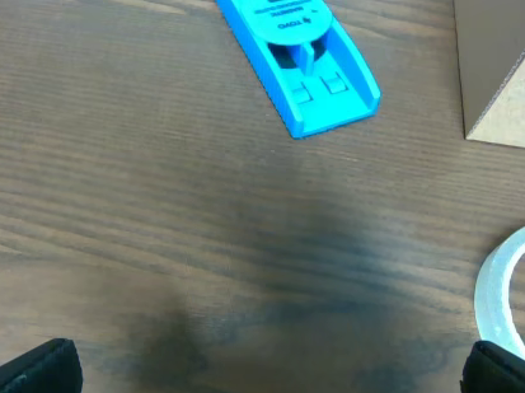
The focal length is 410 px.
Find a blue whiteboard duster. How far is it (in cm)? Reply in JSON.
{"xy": [318, 80], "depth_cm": 23.5}
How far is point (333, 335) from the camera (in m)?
0.176
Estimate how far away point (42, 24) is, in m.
0.261
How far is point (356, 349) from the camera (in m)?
0.174
